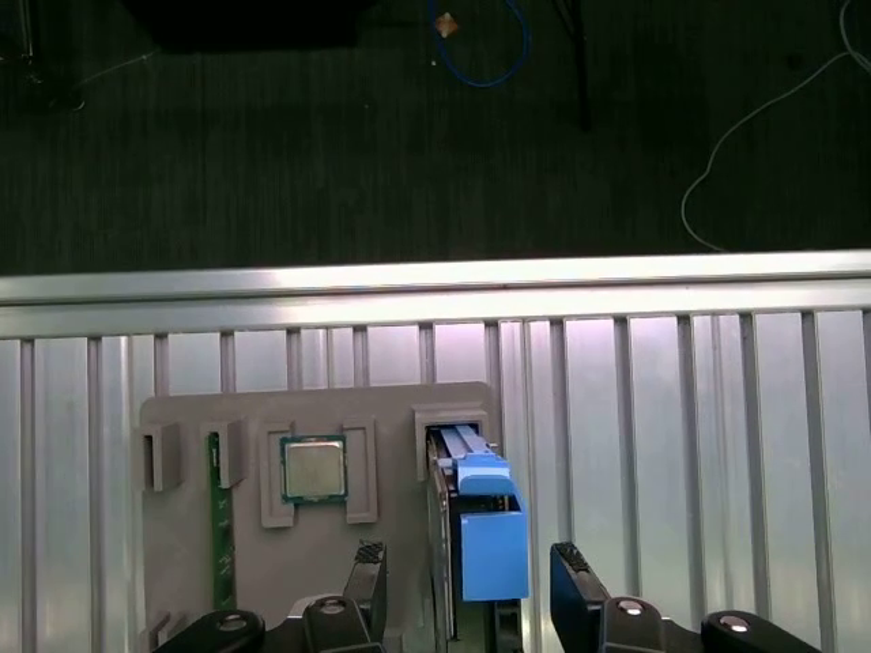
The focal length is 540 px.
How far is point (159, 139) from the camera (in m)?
1.132
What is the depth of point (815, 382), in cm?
33.2
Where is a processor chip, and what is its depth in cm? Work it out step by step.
Position in the image: (313, 459)
Endpoints: (312, 437), (314, 501)
Size in the image = √((314 - 312)² + (501 - 437)²) = 64 px
Actual size ≈ 3.6 cm
Distance from the camera = focal length × actual size / size in the image = 540 × 3.6 / 64 = 30.4 cm
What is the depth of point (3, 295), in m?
0.314
